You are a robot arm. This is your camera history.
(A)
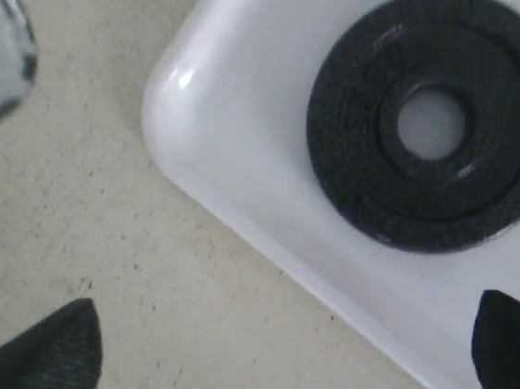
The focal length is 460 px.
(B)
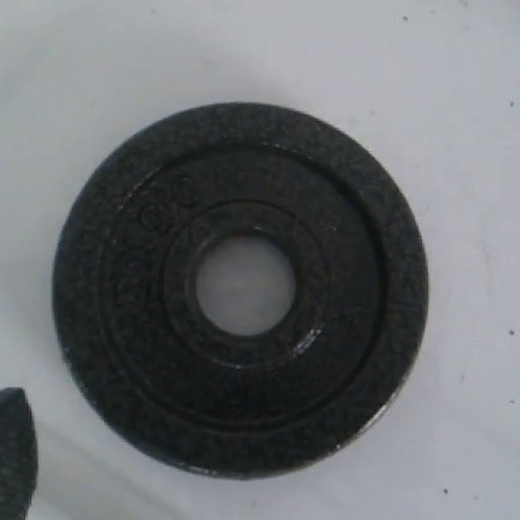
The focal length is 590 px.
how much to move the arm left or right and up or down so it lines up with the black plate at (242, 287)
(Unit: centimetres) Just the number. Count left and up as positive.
+1.0, +1.3
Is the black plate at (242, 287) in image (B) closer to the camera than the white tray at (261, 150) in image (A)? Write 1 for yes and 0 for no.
1
